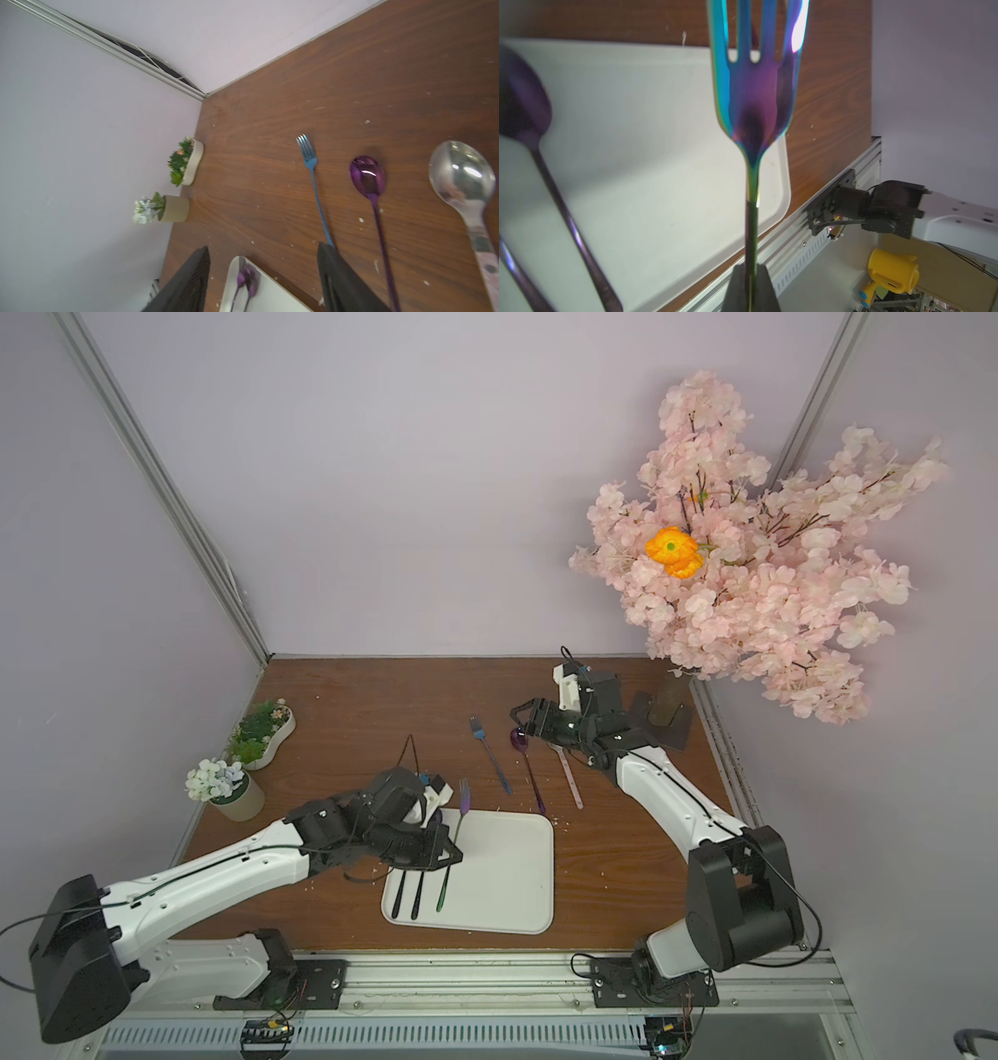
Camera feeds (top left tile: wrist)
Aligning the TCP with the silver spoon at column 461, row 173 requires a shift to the right.
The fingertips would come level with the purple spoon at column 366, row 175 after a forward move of 12.6 centimetres.
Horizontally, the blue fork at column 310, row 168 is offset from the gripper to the right.
